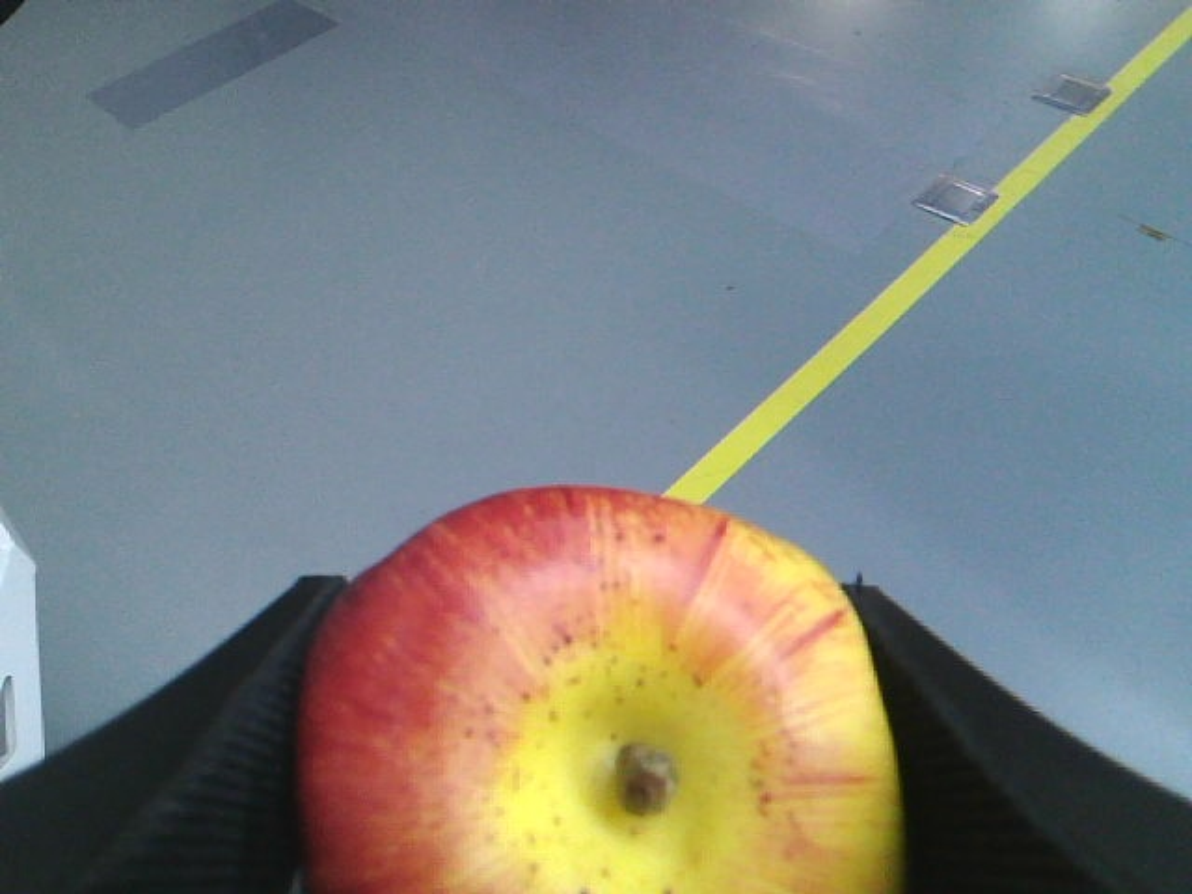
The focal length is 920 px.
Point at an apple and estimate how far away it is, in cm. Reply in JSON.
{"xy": [589, 690], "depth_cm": 9.3}
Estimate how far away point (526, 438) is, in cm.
144.4
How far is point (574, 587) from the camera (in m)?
0.10
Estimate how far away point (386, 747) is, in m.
0.09
